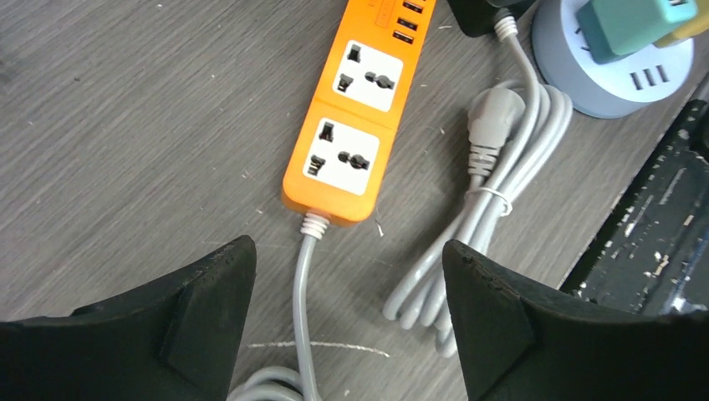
Suppose a hand passes sideways just in front of the lens, blocking the teal plug earlier than the orange power strip. From which side, left or right, did it enter? -> right
Which arrow key, left or right, moves a cursor on this image from the teal plug toward the orange power strip? -> left
Scanning the photo bottom row first and moving up, which gets encountered later, the orange power strip or the teal plug? -> the teal plug
